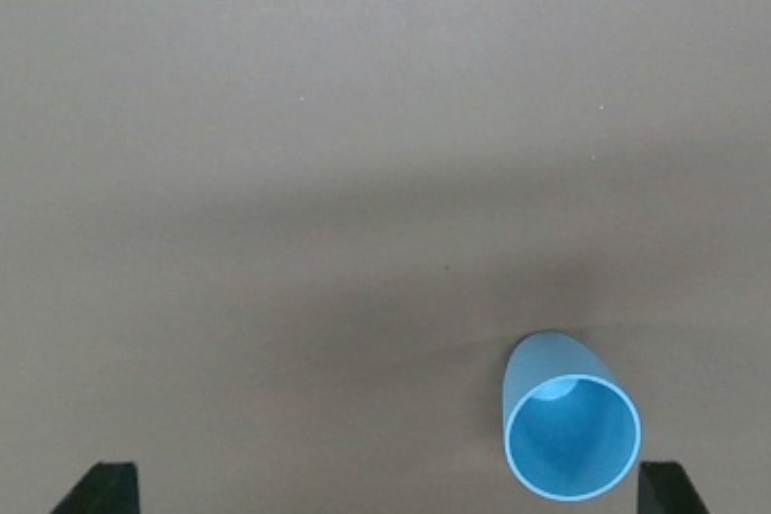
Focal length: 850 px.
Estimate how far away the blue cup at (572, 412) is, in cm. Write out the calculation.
True size ≈ 9.6 cm
Endpoints: (572, 340), (572, 499)
Apparent size = 499 − 340 = 159 px
Distance = focal length × true size ÷ apparent size = 850 × 9.6 ÷ 159 = 51.3 cm
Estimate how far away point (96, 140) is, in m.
0.547
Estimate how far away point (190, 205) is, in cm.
55.6
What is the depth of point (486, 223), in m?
0.564
